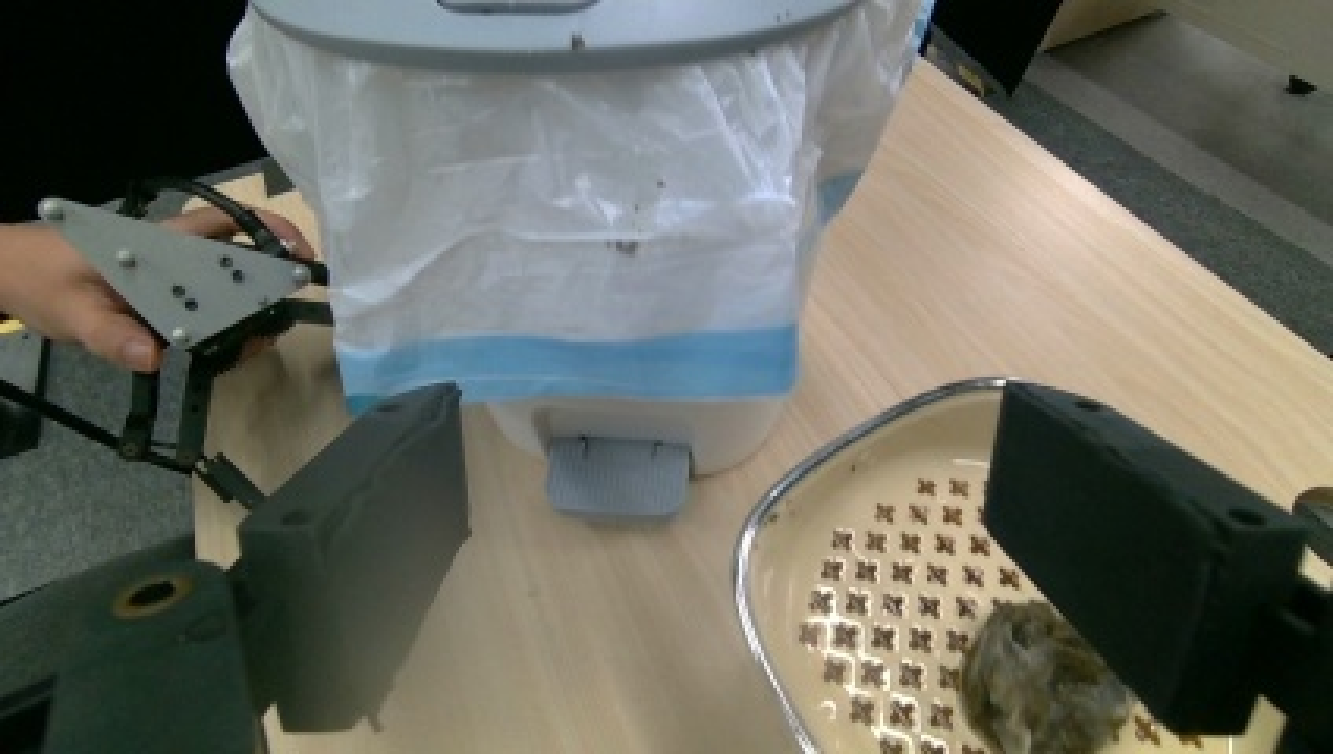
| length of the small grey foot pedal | 2.6 in |
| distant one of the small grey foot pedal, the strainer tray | the small grey foot pedal |
